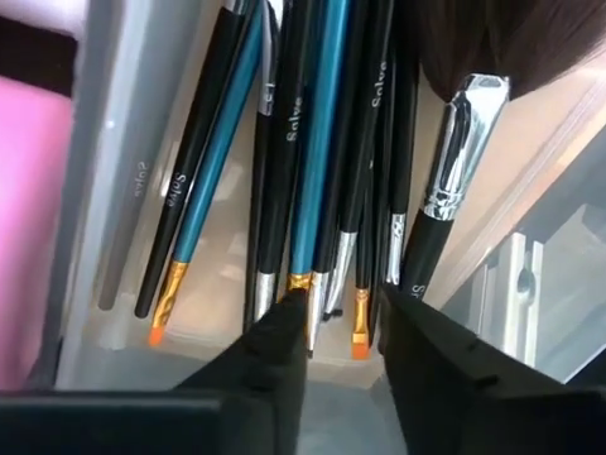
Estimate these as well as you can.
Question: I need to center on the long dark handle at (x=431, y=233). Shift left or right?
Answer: Right.

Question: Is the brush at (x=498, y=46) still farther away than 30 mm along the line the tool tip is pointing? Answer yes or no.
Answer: no

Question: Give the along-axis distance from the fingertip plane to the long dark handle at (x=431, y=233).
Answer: 2.9 cm from the fingertips.

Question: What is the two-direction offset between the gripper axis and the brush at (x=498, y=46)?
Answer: Go 3.8 cm right and 6.4 cm up.

